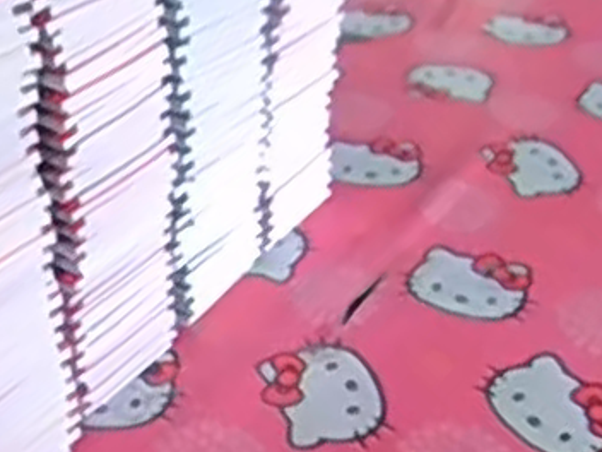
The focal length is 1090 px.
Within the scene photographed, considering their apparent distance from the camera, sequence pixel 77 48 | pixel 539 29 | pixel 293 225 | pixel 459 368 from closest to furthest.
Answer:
pixel 77 48, pixel 459 368, pixel 293 225, pixel 539 29

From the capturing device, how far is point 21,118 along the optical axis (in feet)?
1.690

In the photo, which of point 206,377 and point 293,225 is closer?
point 206,377

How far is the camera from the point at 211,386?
0.680 meters

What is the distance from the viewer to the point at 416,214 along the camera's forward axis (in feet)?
2.774

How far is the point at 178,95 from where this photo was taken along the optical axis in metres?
0.622

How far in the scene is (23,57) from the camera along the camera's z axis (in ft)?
1.614

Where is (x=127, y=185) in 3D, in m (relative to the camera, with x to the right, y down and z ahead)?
(-0.097, -0.022, 0.609)

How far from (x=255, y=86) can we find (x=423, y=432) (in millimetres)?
237

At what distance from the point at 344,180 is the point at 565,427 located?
11.42 inches

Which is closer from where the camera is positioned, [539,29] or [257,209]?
[257,209]

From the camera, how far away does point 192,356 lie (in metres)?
0.703

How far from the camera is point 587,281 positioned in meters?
0.781

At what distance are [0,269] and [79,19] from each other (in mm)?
129

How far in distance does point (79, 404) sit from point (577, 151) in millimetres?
525

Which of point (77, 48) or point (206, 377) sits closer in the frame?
point (77, 48)

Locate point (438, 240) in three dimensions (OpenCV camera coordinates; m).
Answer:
(0.102, 0.011, 0.817)

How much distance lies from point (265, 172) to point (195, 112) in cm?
12.2

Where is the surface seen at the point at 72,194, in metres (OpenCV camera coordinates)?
(-0.119, -0.016, 0.567)

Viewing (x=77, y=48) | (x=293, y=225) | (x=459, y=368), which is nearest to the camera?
(x=77, y=48)

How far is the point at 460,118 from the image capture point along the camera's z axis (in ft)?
3.340

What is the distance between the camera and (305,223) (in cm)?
82.0

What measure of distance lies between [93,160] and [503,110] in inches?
21.93
